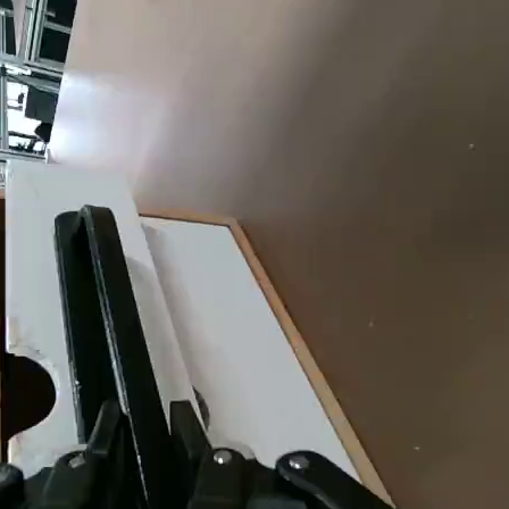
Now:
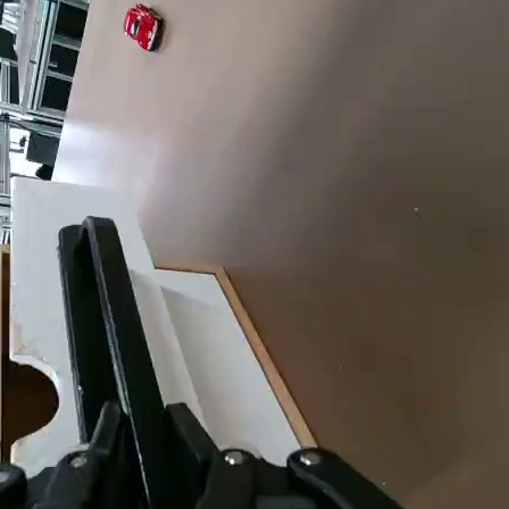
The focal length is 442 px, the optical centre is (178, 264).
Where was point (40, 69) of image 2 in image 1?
[37, 16]
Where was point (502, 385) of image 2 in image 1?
out of view
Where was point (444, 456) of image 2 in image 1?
[492, 420]
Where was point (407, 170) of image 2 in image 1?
[461, 101]
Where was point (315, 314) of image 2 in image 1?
[342, 267]
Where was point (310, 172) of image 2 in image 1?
[341, 109]
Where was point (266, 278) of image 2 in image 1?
[286, 230]
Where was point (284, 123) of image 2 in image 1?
[311, 56]
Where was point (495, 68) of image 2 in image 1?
out of view
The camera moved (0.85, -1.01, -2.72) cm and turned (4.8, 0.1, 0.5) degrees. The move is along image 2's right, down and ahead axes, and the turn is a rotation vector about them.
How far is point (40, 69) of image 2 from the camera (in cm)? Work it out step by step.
In image 1: (37, 16)
Lens distortion: small
With the camera's turn undone = (37, 16) rotated by (-4.8, -0.1, -0.5) degrees = (40, 64)
Shift in y = 64 − 69 = -5 px, too small to triangulate
Depth by eye ≈ 171.7 cm
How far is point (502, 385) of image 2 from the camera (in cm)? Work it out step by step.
In image 1: out of view, so can't triangulate
Depth by eye ≈ 19.6 cm
